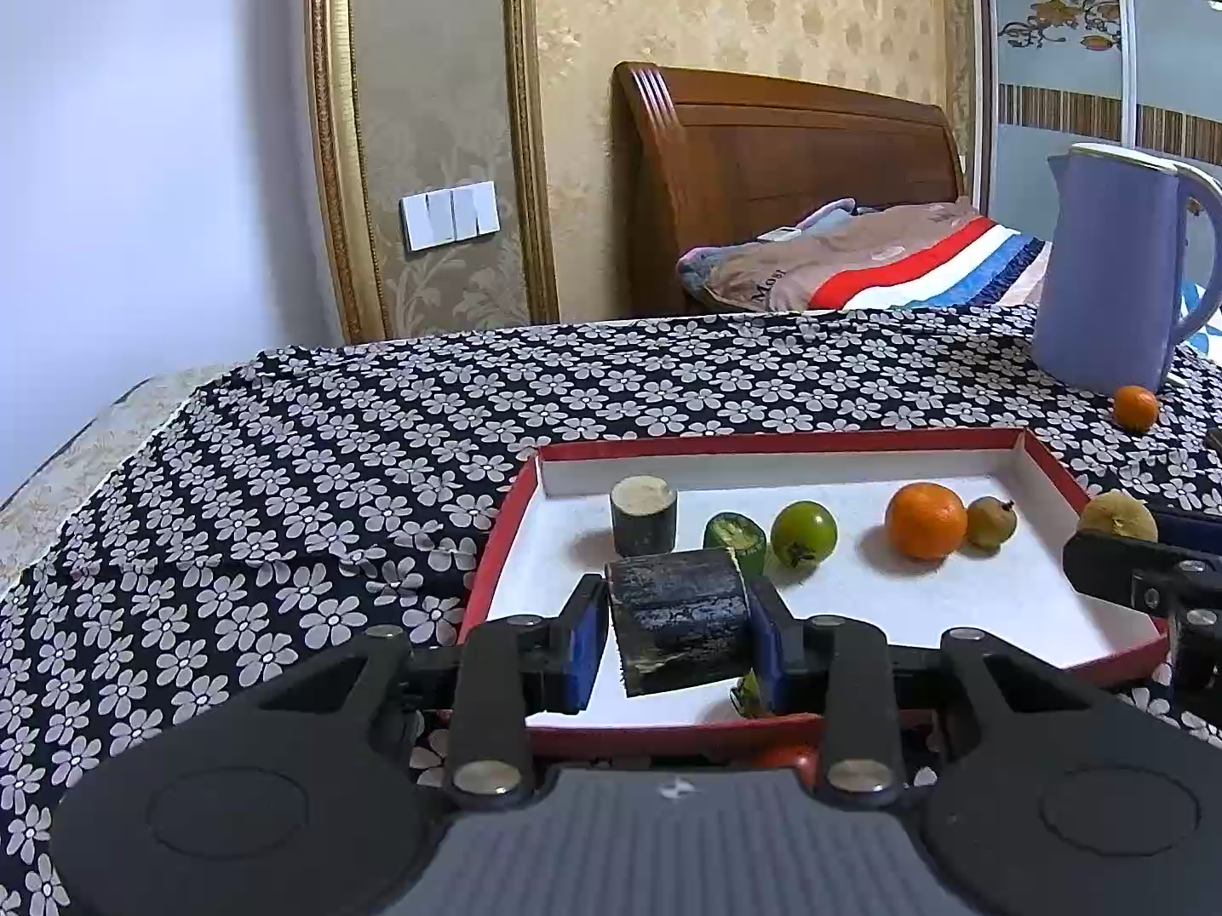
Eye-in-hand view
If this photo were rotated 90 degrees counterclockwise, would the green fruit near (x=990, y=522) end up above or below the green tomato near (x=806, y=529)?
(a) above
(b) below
a
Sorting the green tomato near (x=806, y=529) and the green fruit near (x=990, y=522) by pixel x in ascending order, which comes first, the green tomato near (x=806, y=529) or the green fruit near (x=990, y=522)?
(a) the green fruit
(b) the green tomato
b
